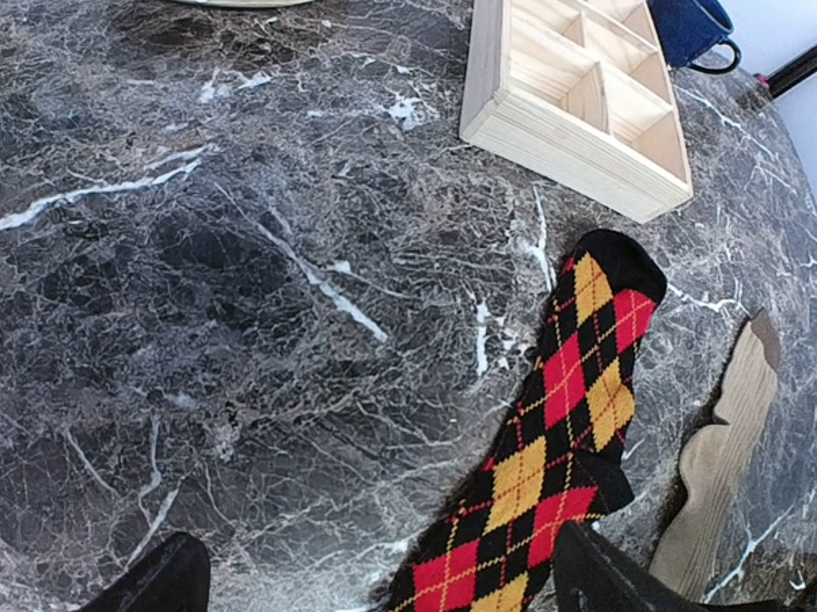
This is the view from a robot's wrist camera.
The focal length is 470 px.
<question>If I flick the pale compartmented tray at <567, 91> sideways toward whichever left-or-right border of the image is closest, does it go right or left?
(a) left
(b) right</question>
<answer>b</answer>
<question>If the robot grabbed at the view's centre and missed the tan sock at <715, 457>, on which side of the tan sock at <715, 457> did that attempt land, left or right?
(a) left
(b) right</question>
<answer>a</answer>
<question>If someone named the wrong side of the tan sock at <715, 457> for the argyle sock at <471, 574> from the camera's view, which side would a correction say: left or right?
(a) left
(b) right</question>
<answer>a</answer>
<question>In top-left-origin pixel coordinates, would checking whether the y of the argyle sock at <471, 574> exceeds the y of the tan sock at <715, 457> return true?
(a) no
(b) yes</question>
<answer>b</answer>
